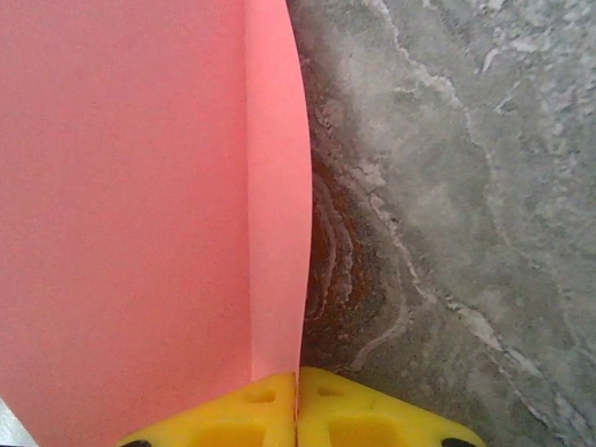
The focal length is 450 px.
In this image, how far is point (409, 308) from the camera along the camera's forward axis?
8.5cm

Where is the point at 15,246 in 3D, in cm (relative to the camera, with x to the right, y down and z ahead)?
(-5.3, 0.4, 8.4)

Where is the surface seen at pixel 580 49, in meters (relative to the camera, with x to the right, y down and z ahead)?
(0.039, -0.024, 0.063)

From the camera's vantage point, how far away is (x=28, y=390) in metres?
0.09

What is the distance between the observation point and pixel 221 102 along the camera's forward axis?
9.6 cm

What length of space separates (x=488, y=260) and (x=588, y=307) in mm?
15

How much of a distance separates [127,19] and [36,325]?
2.48 inches

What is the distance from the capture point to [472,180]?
7.5 cm

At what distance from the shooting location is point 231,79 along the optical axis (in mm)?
97

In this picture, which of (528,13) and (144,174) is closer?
(528,13)

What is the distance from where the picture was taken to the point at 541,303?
2.75 inches

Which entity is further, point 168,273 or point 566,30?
point 168,273

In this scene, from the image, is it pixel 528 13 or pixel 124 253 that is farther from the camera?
pixel 124 253

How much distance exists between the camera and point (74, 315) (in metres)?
0.09

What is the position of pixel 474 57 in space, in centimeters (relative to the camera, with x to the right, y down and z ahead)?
(2.8, -2.7, 7.2)

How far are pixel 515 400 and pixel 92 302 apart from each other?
8.0 cm

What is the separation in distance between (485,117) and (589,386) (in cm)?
4.4

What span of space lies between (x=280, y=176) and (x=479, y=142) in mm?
40

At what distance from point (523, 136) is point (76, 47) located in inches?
3.20

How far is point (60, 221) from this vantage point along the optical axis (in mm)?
87

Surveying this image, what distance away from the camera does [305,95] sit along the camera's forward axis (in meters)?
0.10
